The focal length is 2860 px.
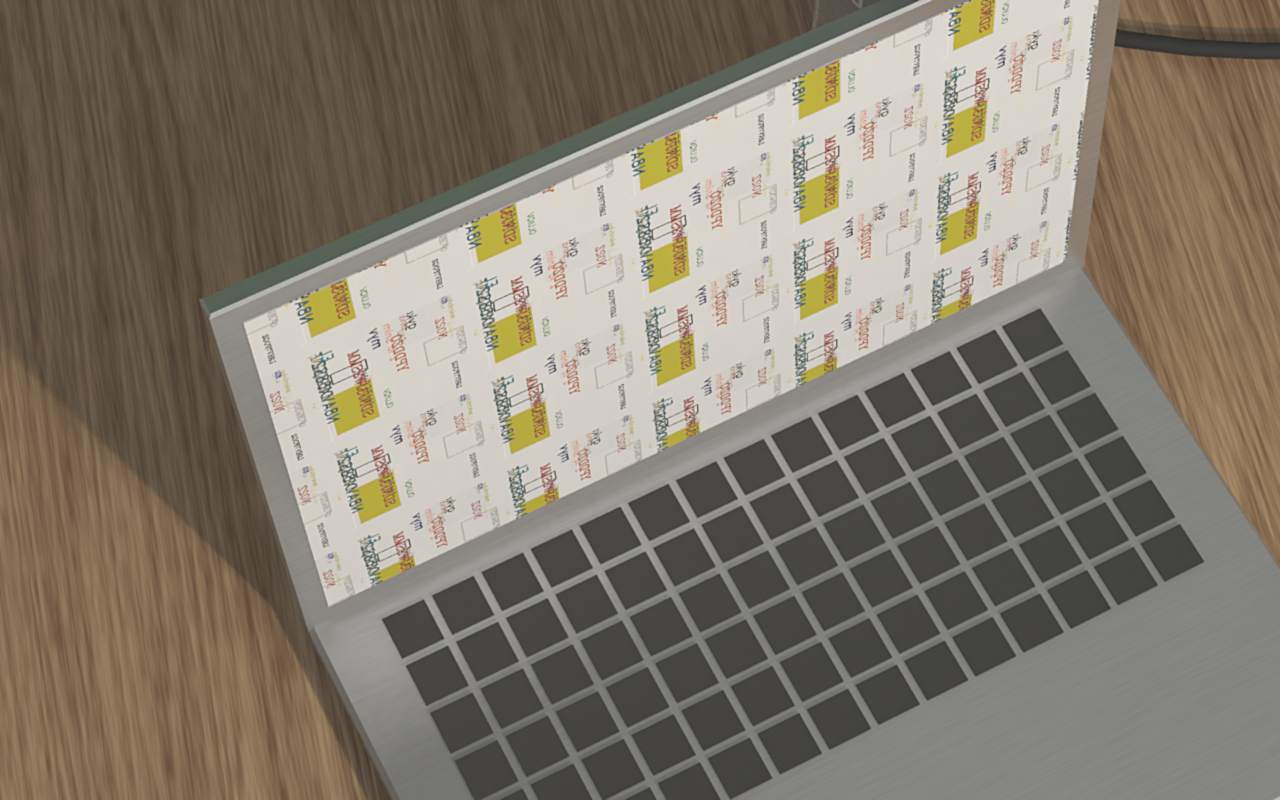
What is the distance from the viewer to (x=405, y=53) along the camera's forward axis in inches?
42.99

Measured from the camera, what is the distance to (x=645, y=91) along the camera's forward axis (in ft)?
3.564

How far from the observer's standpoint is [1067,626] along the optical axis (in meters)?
0.983

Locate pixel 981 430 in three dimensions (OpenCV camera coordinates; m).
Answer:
(0.121, 0.011, 1.014)

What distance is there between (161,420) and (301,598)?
0.104m

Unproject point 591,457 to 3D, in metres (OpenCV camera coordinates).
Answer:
(-0.017, 0.020, 0.981)

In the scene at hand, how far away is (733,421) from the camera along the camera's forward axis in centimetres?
101.0

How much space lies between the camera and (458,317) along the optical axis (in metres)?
0.878

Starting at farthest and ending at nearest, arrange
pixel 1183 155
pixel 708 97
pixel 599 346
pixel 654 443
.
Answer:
pixel 1183 155 > pixel 654 443 > pixel 599 346 > pixel 708 97

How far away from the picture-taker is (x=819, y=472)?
1.006 meters

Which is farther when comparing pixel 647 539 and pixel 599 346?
pixel 647 539

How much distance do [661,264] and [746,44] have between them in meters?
0.211

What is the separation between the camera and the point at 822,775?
95.9 cm

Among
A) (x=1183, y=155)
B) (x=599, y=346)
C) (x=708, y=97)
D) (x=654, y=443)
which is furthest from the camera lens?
(x=1183, y=155)

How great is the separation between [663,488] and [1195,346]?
8.08 inches

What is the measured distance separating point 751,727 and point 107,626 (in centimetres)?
22.6

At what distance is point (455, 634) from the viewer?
979mm

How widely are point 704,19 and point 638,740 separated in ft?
0.972

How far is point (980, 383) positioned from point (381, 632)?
0.758 feet

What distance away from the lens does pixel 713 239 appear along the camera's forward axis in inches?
35.95

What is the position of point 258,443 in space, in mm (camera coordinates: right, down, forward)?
(-117, 13, 880)

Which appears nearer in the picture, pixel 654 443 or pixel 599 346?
pixel 599 346

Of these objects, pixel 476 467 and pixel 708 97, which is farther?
pixel 476 467
